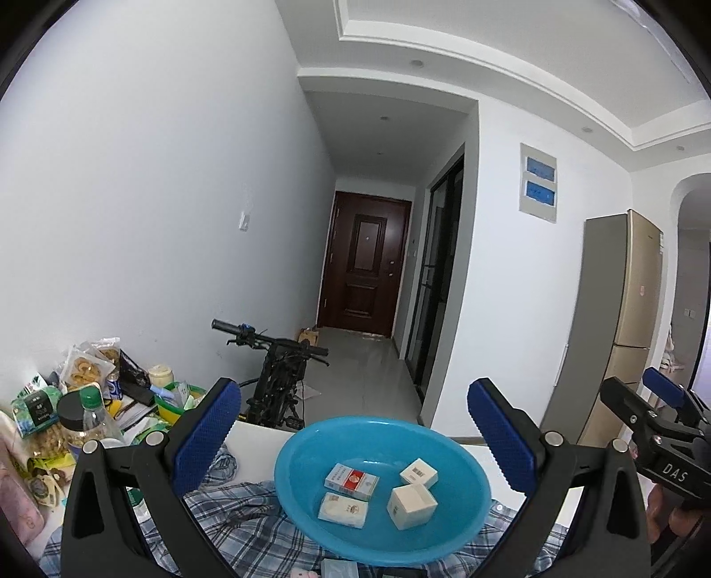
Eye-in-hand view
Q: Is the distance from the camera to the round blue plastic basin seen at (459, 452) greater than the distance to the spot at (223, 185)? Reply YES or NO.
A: NO.
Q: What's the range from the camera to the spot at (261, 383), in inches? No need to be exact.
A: 38 inches.
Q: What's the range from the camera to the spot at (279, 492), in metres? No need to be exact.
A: 0.29 metres.
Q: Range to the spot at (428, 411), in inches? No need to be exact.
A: 71 inches.
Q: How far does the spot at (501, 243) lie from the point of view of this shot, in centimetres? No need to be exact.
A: 148 centimetres.
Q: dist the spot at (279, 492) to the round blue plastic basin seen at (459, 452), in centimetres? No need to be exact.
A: 33 centimetres.
